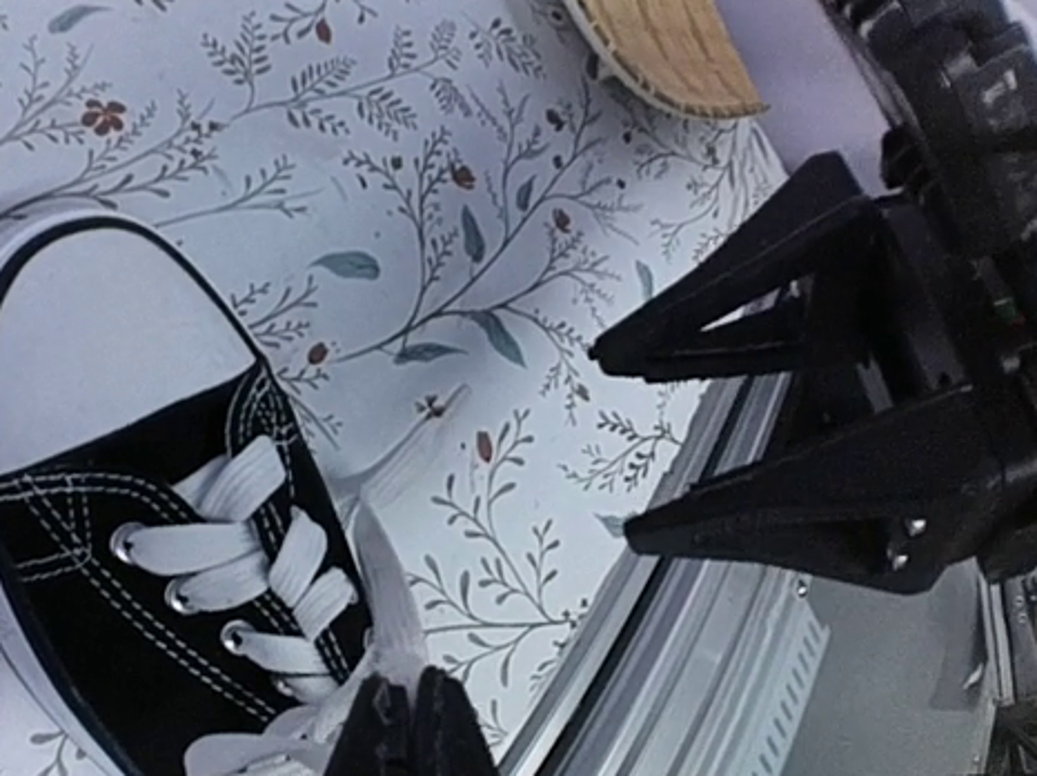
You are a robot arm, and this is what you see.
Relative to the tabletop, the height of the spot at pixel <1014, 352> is 0.175 metres.
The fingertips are 0.111 metres off the tabletop.
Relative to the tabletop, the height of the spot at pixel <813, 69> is 0.048 metres.
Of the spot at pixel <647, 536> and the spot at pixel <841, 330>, the spot at pixel <841, 330> is higher.
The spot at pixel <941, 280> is 0.164 metres above the tabletop.
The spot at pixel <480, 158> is 0.000 metres above the tabletop.
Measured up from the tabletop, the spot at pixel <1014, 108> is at 0.195 metres.
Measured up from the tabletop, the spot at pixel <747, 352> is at 0.103 metres.
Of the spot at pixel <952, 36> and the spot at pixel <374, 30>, the spot at pixel <374, 30> is lower.
